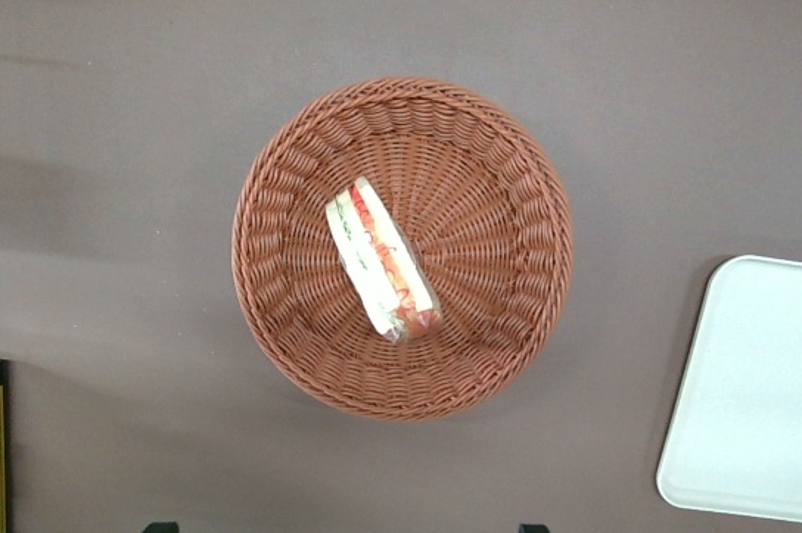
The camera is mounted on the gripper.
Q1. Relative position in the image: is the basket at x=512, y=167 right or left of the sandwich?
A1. Right

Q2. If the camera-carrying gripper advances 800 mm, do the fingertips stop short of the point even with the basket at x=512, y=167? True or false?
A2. False

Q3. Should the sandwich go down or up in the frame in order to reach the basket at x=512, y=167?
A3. Up

